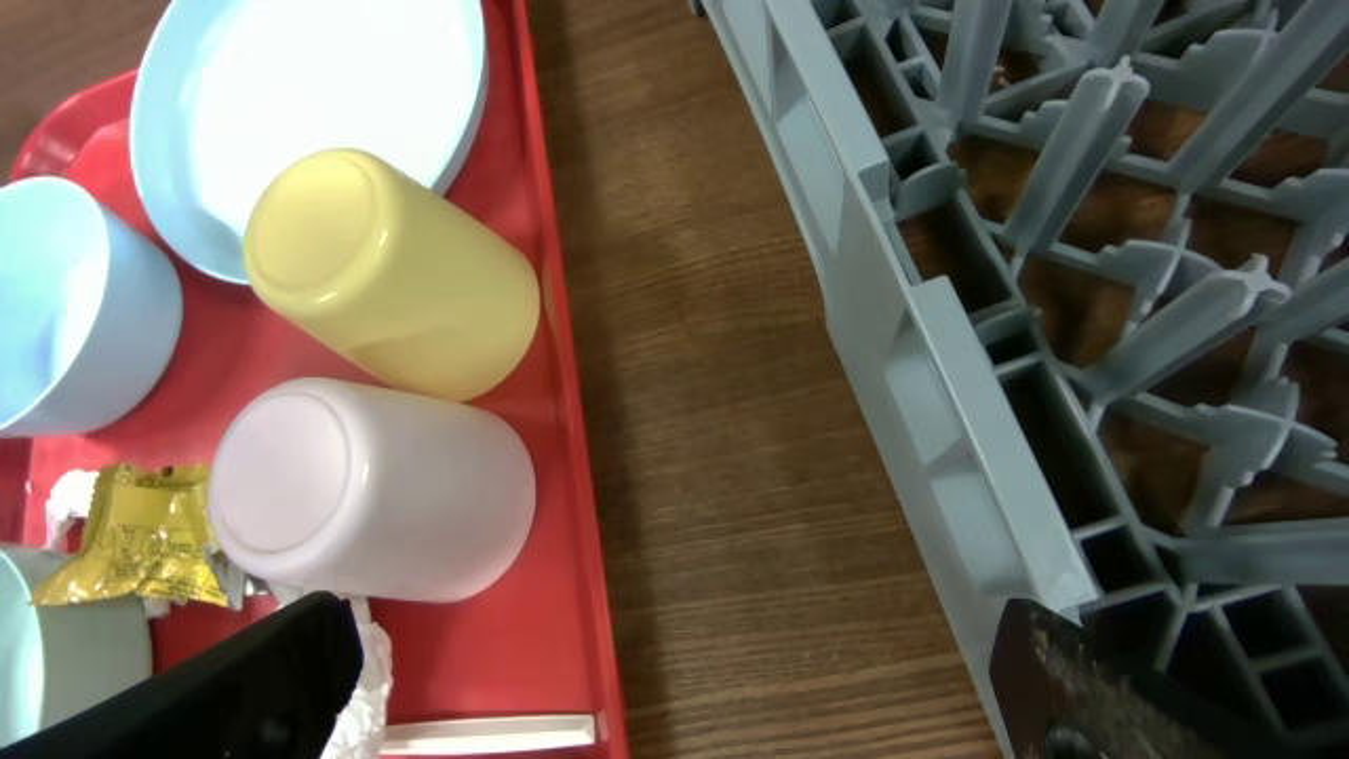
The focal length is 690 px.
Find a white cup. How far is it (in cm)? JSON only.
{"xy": [372, 477], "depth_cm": 18.0}
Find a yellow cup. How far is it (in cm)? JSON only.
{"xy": [376, 264], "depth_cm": 19.7}
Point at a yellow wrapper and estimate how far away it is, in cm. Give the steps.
Position in the image: (148, 547)
Opposite edges: (130, 592), (132, 465)
Apparent span = sqrt((132 - 130)^2 + (592 - 465)^2) = 127 px
Physical span: about 4.5 cm
Depth = focal length * physical span / apparent span = 690 * 4.5 / 127 = 24.4 cm
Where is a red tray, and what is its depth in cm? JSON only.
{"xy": [509, 652], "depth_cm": 24.1}
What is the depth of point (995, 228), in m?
0.221
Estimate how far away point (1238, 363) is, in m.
0.206
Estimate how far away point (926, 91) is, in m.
0.245
